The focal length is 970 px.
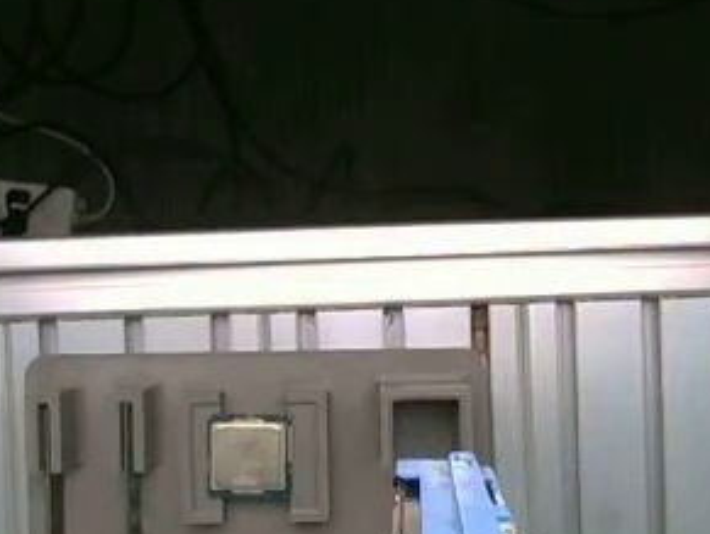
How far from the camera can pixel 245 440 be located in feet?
1.40

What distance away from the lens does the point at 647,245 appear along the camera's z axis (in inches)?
17.45

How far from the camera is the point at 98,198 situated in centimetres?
131.0

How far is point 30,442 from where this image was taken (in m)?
0.42

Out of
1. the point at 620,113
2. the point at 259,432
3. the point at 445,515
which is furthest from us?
the point at 620,113

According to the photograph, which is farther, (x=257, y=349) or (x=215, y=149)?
(x=215, y=149)

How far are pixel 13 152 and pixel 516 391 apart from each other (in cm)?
104.2

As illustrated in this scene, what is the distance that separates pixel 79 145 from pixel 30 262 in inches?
35.50

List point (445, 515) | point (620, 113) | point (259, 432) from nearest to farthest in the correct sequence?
point (445, 515)
point (259, 432)
point (620, 113)

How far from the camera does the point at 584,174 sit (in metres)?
1.29

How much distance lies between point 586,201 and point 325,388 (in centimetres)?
92.4

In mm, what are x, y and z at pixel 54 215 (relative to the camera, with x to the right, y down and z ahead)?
(-397, -67, 1308)

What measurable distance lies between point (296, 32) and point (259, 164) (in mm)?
182

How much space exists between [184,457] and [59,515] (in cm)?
6.3

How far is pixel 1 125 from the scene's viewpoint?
1320 mm

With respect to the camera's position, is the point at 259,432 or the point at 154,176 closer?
the point at 259,432

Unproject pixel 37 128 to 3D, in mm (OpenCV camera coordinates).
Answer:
(-421, -184, 1317)

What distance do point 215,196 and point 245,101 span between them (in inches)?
5.21

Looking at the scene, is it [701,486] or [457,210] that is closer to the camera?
[701,486]

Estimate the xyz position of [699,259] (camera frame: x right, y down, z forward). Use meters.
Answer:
(0.161, -0.003, 0.442)

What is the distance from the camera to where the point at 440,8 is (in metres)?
1.30

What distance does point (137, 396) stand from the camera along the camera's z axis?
16.54 inches

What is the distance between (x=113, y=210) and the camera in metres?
1.31
